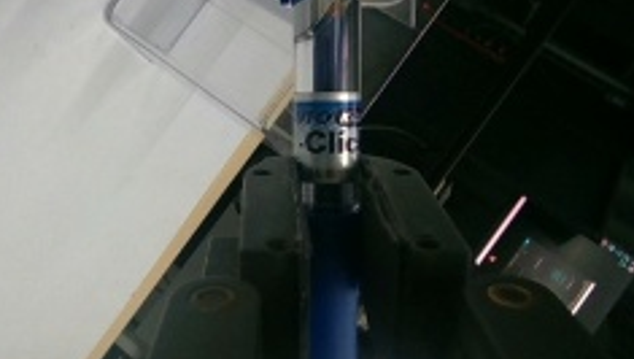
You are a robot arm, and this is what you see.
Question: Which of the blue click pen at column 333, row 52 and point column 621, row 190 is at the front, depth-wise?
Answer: blue click pen at column 333, row 52

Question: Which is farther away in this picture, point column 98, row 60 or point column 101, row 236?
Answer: point column 101, row 236

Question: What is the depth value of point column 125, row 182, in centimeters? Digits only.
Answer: 33.3

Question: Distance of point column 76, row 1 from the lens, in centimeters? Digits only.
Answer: 21.9

